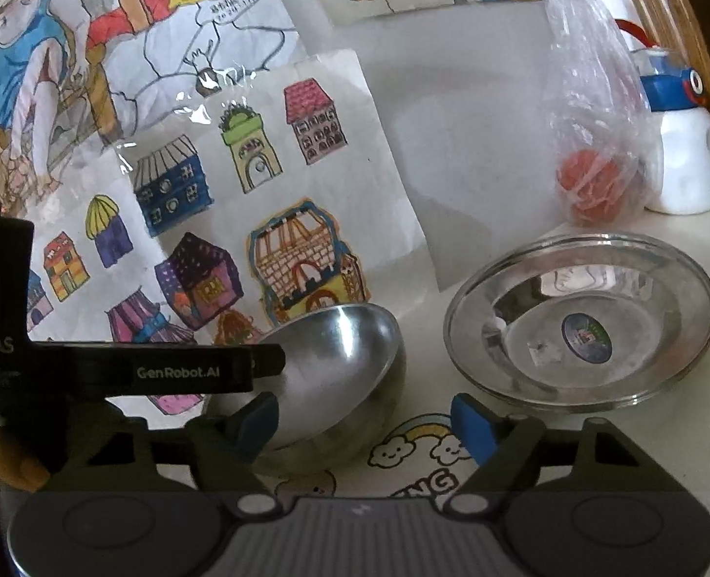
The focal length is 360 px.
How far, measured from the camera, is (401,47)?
25.1cm

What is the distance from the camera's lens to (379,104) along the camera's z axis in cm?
26.3

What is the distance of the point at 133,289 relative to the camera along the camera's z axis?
251 mm

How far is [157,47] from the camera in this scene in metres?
0.202

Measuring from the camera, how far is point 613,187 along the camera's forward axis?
9.91 inches

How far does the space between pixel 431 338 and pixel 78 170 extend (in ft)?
0.999

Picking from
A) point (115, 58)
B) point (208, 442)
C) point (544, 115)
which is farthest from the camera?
point (544, 115)

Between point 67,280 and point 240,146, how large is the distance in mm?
181

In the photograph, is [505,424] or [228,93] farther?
[228,93]

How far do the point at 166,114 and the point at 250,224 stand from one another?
112 mm

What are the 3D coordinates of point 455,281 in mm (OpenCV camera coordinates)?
(90, -7, 317)

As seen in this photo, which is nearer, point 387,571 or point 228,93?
point 387,571

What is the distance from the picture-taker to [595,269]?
0.203 metres

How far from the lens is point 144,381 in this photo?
0.129 m

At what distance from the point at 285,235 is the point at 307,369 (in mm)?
112

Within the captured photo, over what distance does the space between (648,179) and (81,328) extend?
20.24 inches

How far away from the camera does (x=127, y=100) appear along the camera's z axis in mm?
209

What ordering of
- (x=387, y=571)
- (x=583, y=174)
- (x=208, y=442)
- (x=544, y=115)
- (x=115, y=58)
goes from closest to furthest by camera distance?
(x=387, y=571), (x=208, y=442), (x=115, y=58), (x=583, y=174), (x=544, y=115)

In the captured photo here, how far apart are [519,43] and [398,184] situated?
0.203m

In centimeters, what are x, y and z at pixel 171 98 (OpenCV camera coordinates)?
(-13.7, -14.4, 22.0)

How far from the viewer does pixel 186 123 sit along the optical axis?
229 mm

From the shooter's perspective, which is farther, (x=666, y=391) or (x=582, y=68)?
(x=582, y=68)

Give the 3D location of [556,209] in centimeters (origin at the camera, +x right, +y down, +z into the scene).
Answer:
(20.4, -8.3, 32.3)
